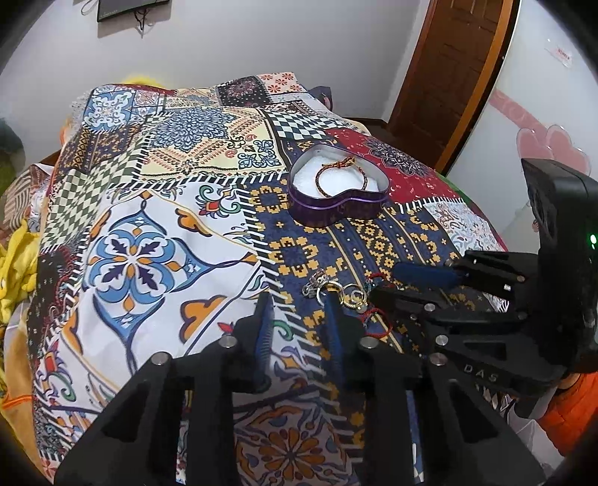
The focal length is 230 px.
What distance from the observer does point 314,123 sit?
371 mm

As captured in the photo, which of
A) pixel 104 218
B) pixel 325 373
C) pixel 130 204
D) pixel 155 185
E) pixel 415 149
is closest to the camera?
pixel 325 373

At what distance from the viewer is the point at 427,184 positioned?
0.278 meters

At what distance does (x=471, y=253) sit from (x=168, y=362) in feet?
0.703

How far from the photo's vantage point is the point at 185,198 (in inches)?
7.54

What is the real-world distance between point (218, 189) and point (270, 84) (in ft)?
1.890

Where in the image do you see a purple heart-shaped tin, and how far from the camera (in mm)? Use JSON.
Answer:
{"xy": [338, 209], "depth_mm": 200}

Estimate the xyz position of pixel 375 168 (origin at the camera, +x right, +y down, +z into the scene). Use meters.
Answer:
(0.079, -0.077, 0.224)

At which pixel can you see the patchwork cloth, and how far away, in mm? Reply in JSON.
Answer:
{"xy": [157, 209], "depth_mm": 174}

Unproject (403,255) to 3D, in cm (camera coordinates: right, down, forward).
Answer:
(9.4, 1.3, 19.5)

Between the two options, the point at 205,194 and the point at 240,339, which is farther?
the point at 205,194

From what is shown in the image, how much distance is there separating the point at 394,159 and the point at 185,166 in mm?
279

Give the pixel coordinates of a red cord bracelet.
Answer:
(378, 321)

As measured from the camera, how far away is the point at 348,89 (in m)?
1.520

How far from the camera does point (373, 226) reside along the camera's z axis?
21.3 centimetres

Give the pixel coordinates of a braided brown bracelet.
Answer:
[342,175]

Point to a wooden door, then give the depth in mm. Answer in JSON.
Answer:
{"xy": [448, 75], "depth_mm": 1139}

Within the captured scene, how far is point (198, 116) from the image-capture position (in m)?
0.281

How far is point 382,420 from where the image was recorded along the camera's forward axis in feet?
0.140

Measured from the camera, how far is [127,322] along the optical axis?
0.094 m

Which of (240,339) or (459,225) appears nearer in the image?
(240,339)

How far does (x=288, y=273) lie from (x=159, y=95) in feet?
1.778
